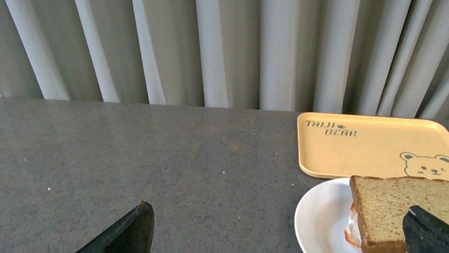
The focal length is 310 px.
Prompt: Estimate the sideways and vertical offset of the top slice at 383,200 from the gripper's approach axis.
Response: right 15.4 cm / down 17.1 cm

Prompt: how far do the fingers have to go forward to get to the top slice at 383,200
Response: approx. 21.4 cm

